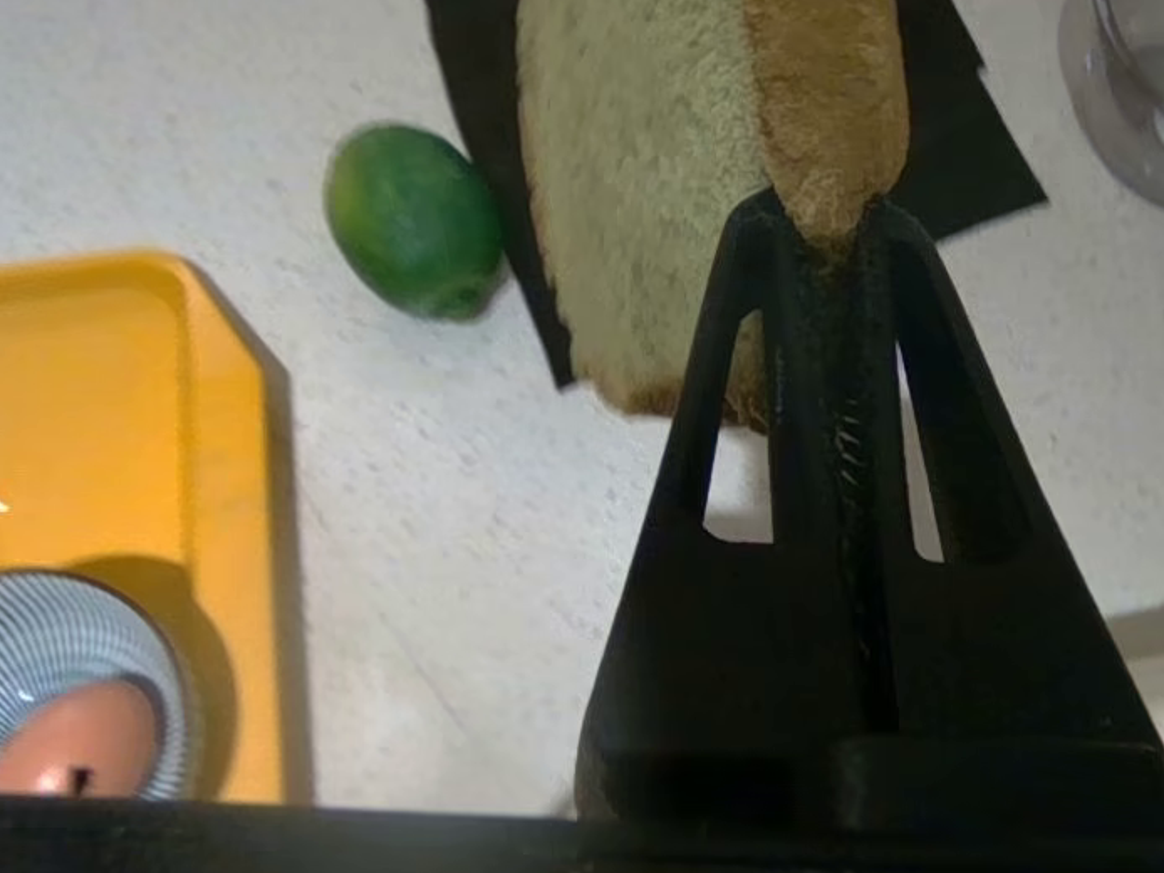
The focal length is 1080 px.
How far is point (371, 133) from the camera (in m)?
0.441
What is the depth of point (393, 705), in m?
0.406
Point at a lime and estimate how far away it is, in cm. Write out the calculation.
Pixel: (411, 217)
Endpoints: (339, 143), (492, 297)
Span in the image = sqrt((492 - 339)^2 + (297 - 143)^2) = 217 px
True span ≈ 8.7 cm
Depth = focal length * true span / span in the image = 1080 * 8.7 / 217 = 43.3 cm
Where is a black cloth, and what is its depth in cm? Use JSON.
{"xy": [945, 126], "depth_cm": 54.1}
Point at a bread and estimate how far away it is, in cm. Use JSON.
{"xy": [711, 7], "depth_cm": 11.4}
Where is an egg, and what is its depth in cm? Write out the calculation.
Pixel: (79, 739)
Endpoints: (10, 738), (160, 738)
Span in the image = 160 - 10 = 150 px
True span ≈ 4.6 cm
Depth = focal length * true span / span in the image = 1080 * 4.6 / 150 = 33.1 cm
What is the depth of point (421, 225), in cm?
42.6
